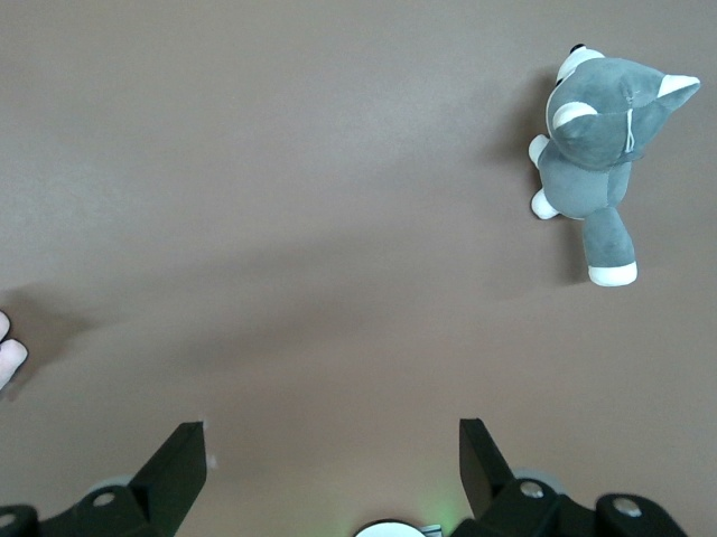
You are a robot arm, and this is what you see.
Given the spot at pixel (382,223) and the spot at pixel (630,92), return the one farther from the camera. the spot at pixel (382,223)
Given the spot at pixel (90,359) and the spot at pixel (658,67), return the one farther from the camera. the spot at pixel (90,359)
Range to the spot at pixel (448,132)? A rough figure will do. 23 in
